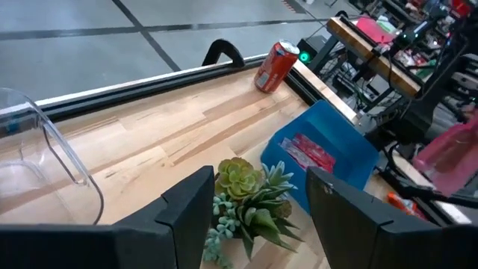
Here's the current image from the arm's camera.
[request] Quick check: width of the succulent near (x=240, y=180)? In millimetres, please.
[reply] 57 millimetres
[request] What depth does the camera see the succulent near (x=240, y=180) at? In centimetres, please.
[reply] 31.9 centimetres
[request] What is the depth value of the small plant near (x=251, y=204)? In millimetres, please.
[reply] 296 millimetres
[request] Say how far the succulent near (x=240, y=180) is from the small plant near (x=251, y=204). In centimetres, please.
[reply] 3.7 centimetres
